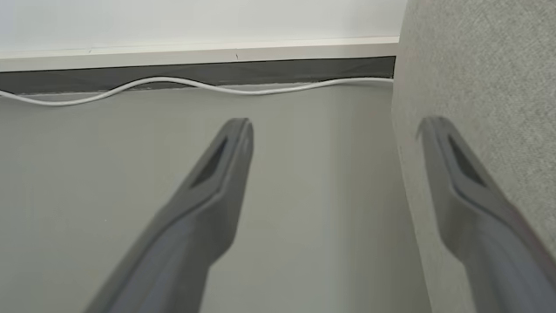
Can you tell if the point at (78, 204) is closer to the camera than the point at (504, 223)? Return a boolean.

False

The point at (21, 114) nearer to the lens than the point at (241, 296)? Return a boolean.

False

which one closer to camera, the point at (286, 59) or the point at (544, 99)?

The point at (544, 99).

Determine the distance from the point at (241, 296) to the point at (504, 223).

34.7 centimetres.

